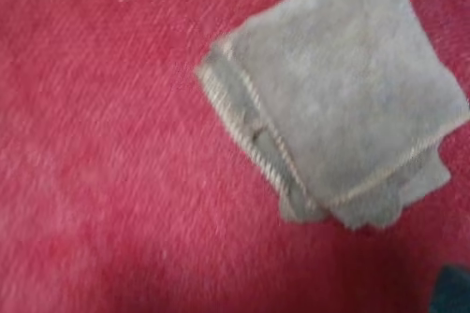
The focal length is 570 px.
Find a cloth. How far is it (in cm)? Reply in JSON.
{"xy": [340, 100], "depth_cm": 22.1}
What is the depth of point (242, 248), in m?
0.27
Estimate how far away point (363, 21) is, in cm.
22.7
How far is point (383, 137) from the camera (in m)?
0.22
